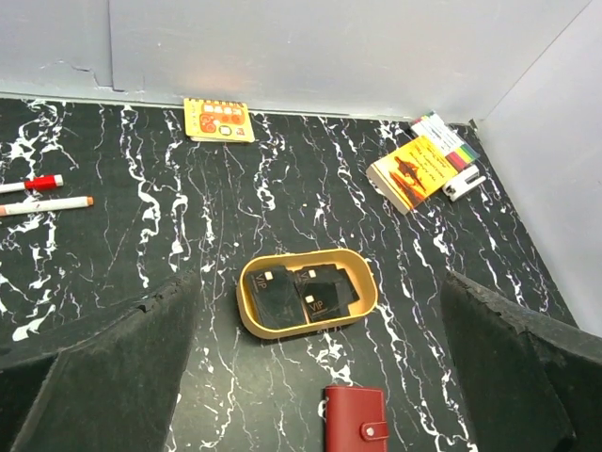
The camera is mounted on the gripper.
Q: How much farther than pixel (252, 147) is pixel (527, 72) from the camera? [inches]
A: 6.0 inches
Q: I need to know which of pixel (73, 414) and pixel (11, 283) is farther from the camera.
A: pixel (11, 283)
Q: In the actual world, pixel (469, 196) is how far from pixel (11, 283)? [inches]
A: 29.6 inches
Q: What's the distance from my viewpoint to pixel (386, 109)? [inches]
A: 32.9 inches
